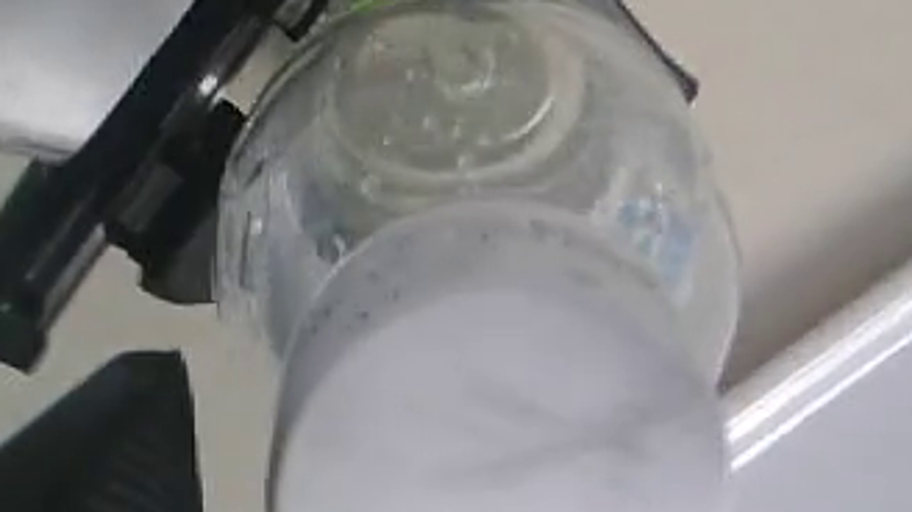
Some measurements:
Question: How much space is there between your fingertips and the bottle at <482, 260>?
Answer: The bottle at <482, 260> is located 2.3 cm from the end effector's fingertips.

